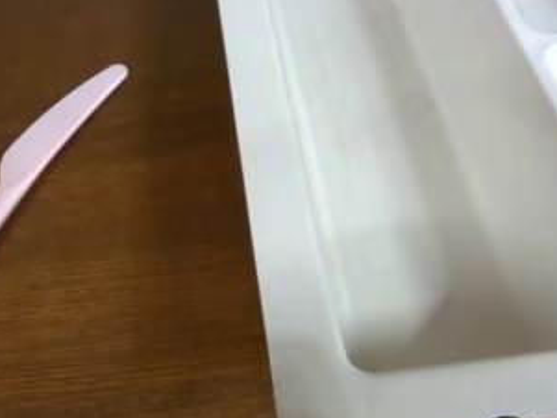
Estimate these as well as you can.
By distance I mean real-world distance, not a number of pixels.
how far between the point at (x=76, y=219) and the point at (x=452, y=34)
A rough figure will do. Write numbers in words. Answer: one hundred sixty-four millimetres
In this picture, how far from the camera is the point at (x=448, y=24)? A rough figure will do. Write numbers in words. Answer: two hundred forty-nine millimetres
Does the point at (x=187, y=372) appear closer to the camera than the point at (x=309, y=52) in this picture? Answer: yes
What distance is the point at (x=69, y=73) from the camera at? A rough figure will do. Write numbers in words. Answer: two hundred eighty millimetres
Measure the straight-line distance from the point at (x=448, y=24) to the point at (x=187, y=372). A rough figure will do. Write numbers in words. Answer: one hundred sixty-seven millimetres
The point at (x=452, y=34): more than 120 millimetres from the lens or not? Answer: yes
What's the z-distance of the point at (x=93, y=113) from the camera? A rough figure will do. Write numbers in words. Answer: two hundred sixty-three millimetres
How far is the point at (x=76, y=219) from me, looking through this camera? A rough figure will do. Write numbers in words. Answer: two hundred thirty-two millimetres
